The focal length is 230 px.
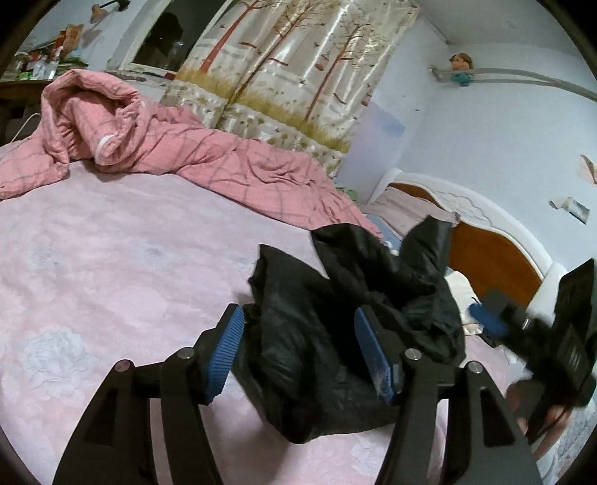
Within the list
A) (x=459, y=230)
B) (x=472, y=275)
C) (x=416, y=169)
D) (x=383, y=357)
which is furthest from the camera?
(x=416, y=169)

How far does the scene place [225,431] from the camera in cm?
13.9

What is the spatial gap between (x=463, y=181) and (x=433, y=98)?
0.920 meters

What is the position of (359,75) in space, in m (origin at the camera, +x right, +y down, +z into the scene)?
(0.416, -1.155, 1.169)

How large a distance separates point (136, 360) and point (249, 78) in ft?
4.599

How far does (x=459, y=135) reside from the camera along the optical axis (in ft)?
3.813

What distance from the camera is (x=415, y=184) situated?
1397 millimetres

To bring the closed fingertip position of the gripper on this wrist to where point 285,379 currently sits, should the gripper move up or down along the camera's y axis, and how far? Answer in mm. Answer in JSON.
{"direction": "down", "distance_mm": 59}

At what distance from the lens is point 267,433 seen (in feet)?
0.504

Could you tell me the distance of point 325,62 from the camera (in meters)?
1.021

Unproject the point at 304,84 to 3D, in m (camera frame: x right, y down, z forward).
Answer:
(0.042, -0.938, 1.065)

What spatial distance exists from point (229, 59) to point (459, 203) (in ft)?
4.973

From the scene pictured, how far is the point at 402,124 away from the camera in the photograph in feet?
4.892

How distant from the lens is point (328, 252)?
19.0 cm

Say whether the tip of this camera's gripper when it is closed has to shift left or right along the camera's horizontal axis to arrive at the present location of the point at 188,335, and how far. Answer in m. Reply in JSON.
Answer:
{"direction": "left", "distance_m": 0.115}

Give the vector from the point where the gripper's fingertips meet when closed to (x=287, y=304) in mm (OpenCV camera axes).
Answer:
(-7, 9, 47)

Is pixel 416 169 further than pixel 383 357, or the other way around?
pixel 416 169

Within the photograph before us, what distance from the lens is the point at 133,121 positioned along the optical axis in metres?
0.373

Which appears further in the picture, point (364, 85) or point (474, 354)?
point (364, 85)

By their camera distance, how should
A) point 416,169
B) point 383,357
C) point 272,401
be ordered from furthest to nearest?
1. point 416,169
2. point 272,401
3. point 383,357

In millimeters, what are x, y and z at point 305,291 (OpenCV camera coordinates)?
(7, 37, 194)

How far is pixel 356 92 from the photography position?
4.014 feet

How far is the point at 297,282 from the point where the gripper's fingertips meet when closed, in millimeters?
66

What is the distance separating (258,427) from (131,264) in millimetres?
251

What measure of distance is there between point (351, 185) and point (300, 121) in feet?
2.129

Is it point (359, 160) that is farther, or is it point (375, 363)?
point (359, 160)

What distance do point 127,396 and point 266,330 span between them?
12.0 centimetres
